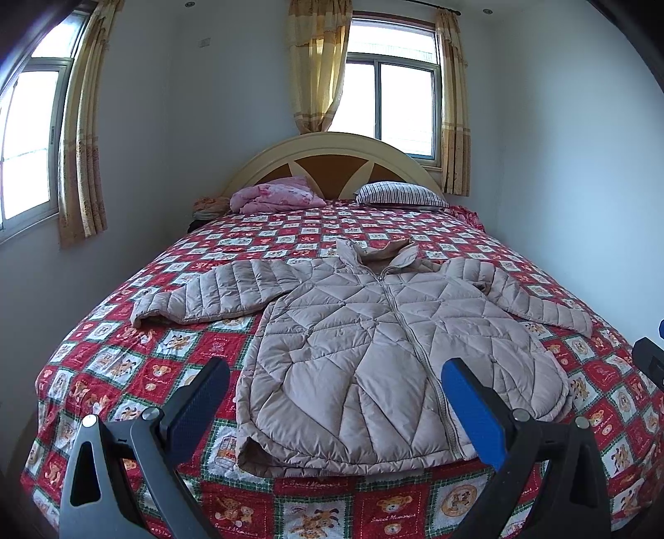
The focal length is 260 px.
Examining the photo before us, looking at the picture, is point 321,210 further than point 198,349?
Yes

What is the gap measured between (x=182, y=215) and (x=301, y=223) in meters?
1.38

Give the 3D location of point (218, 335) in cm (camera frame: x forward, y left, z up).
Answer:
(41.5, 20.3, -8.7)

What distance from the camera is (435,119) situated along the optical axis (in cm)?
155.9

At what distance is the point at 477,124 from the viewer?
1486mm

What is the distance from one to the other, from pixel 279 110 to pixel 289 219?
102.4 cm

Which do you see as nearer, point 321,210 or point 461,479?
point 461,479

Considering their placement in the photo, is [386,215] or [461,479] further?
[386,215]

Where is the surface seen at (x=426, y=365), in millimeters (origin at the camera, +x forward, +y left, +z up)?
(289, -113, -98)

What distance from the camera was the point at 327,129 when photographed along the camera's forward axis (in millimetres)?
1594

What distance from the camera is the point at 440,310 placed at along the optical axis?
0.40 meters

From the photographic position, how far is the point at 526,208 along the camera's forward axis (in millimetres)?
1454

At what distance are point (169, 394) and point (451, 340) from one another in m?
0.40

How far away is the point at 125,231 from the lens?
3.952 ft

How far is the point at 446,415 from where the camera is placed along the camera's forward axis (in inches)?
9.25

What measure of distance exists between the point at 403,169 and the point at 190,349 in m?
1.75

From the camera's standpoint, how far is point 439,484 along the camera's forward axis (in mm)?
201

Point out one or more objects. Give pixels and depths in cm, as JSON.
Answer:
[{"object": "curved headboard", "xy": [332, 162], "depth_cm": 166.1}, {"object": "bed", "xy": [124, 365], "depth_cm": 31.2}, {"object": "pink blanket", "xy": [273, 197], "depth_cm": 137.1}, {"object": "beige quilted puffer jacket", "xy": [373, 353], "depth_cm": 31.4}, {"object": "striped pillow", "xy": [398, 194], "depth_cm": 143.4}]
